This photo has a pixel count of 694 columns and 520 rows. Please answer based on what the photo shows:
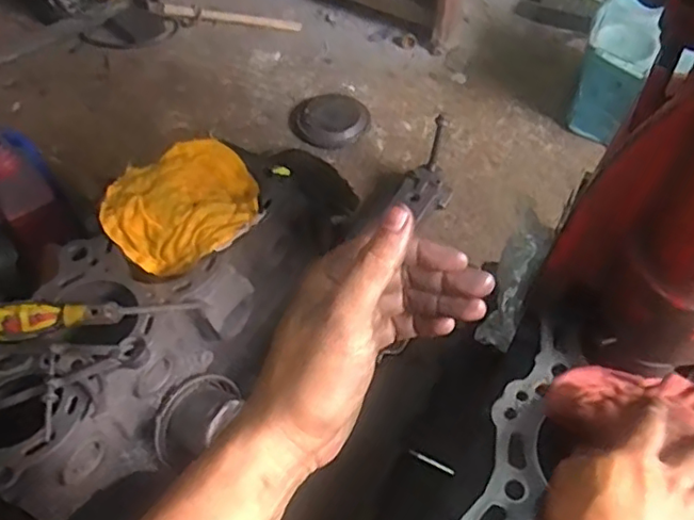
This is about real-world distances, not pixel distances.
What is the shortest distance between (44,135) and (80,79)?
0.438ft

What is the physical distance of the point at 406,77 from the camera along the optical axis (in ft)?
3.945

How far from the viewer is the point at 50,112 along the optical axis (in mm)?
1175

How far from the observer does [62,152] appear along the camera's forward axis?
1.170m

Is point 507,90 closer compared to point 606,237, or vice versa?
point 606,237

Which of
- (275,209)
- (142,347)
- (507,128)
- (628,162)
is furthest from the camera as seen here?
(507,128)

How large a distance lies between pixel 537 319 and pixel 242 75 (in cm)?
85.9

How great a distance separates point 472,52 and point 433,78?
0.112 meters

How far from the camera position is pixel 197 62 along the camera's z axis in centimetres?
123.8

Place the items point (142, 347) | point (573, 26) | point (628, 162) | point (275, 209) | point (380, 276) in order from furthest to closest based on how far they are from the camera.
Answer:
point (573, 26) → point (275, 209) → point (142, 347) → point (628, 162) → point (380, 276)

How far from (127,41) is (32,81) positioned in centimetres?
19.3

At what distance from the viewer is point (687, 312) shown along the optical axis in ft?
1.264

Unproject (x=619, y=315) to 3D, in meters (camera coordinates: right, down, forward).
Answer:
(0.198, 0.041, 0.453)

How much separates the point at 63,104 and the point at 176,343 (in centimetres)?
76.1

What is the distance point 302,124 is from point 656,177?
2.671ft

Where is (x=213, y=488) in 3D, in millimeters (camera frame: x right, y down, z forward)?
(-59, 102, 286)

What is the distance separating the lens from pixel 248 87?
1.184 metres

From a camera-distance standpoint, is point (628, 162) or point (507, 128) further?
point (507, 128)

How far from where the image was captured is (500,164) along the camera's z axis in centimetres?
107.4

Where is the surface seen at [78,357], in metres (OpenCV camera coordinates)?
(-0.236, 0.086, 0.570)

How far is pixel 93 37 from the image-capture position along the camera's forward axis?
1.265 meters

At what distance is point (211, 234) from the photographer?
651 mm
